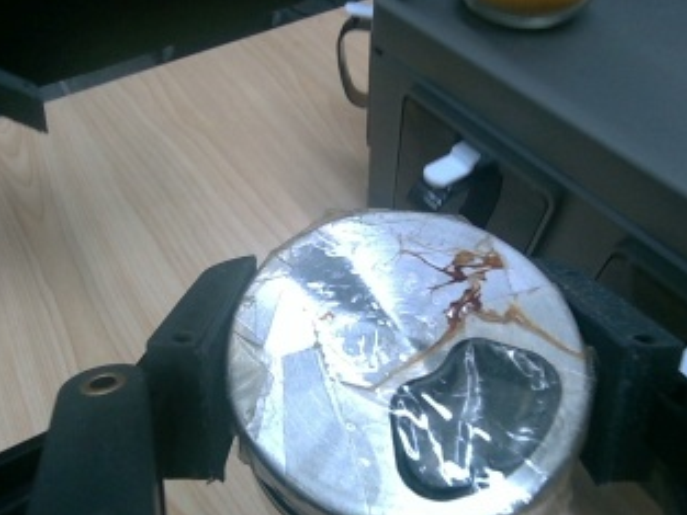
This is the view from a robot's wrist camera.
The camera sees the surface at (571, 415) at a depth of 5.8 cm.
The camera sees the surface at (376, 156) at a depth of 25.8 cm.
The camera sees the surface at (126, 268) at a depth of 29.9 cm.
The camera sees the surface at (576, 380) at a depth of 6.1 cm.
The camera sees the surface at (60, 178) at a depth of 35.0 cm.
